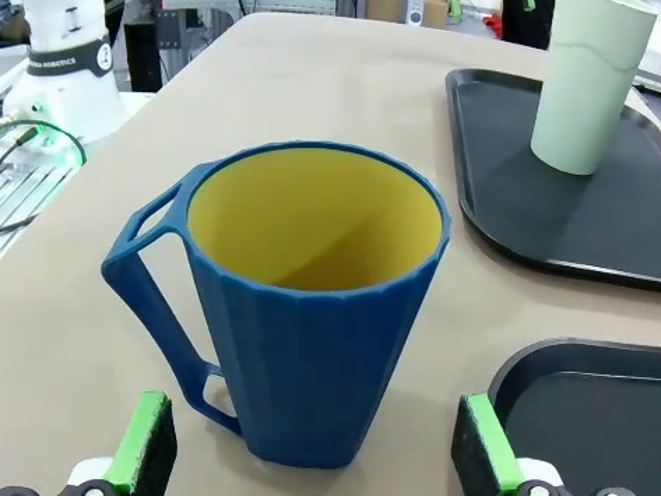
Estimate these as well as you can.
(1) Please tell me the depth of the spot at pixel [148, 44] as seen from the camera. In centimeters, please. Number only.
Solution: 205
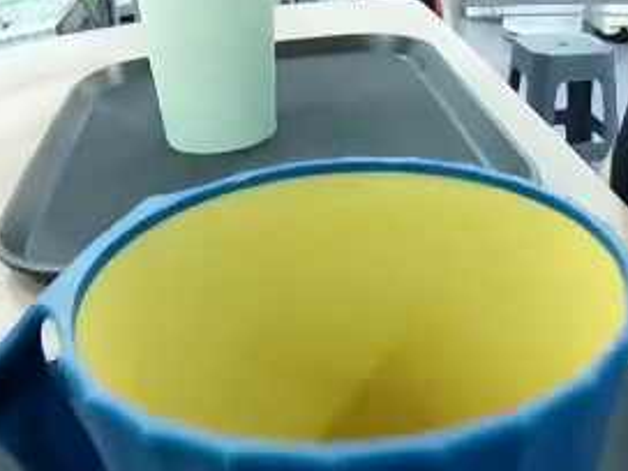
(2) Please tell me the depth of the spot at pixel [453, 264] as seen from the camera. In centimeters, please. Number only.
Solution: 13
